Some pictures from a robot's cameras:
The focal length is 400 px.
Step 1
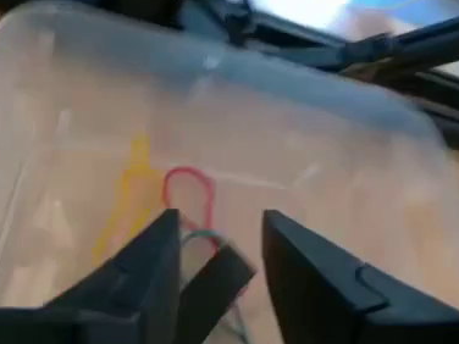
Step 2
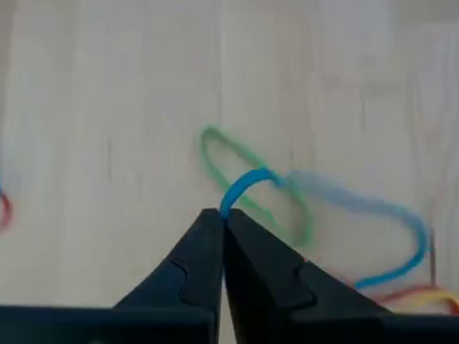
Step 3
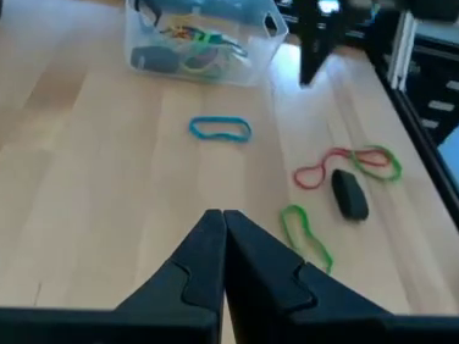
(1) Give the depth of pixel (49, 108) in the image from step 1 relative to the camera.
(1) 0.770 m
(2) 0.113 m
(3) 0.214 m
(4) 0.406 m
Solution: (3)
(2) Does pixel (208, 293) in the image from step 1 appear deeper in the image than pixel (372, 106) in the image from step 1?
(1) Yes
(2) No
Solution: (2)
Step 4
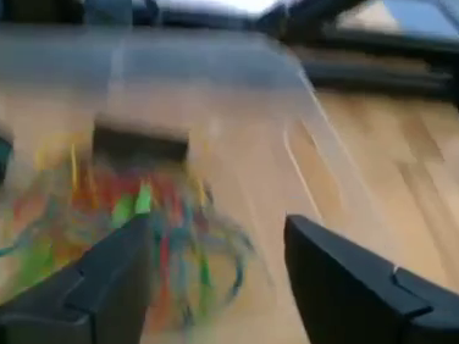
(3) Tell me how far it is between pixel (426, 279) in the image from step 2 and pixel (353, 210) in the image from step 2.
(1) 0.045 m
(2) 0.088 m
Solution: (1)
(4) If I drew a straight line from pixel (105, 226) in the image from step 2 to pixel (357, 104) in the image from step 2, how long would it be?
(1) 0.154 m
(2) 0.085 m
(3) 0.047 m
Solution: (1)
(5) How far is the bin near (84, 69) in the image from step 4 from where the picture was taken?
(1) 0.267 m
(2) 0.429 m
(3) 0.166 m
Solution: (1)
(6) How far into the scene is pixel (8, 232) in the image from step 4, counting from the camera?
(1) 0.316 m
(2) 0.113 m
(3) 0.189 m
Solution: (3)
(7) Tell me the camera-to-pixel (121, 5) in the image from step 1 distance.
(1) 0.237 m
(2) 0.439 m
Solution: (1)
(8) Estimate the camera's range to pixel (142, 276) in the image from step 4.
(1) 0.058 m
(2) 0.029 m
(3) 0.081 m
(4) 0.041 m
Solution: (3)
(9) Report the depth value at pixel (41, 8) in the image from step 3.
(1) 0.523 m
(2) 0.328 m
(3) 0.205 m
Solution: (1)
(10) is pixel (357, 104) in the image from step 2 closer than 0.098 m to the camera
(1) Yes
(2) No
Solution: (2)
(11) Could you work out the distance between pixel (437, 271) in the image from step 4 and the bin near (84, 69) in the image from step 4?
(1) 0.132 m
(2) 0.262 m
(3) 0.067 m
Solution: (2)
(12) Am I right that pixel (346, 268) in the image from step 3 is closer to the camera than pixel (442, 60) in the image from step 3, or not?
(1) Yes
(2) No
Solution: (1)
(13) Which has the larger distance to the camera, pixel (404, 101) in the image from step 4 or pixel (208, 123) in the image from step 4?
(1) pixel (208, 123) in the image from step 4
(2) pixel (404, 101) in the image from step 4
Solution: (2)
